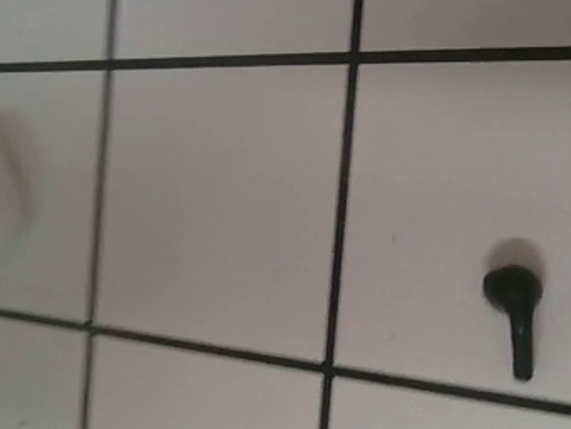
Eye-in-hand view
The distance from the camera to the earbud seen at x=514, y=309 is 17.8 cm.
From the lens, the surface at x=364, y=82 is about 21.1 cm away.
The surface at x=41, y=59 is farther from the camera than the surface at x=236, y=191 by 4.5 cm.
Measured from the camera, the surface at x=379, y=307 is 20.4 cm away.
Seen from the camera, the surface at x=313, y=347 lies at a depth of 21.4 cm.
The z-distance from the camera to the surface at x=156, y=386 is 24.2 cm.
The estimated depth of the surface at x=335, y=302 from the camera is 21.1 cm.
